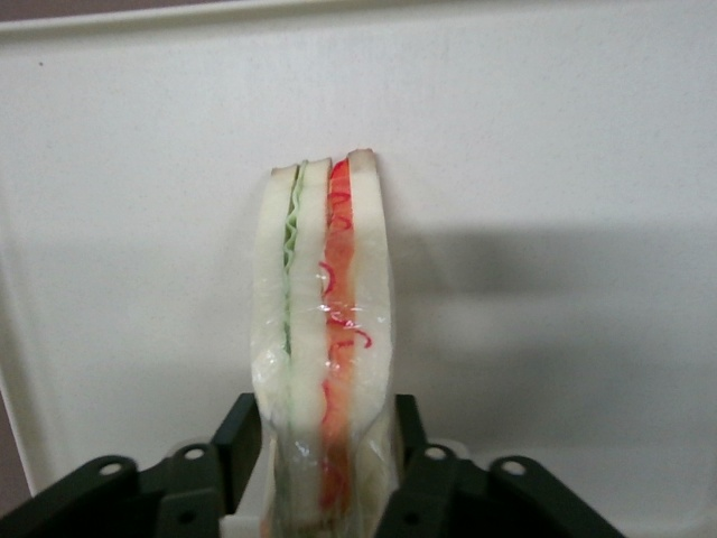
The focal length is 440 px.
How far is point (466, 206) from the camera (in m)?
0.194
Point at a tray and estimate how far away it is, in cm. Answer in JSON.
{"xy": [560, 167], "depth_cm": 18.7}
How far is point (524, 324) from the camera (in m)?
0.206
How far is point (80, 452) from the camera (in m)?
0.243
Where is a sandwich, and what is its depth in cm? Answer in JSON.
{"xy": [324, 325], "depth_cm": 14.5}
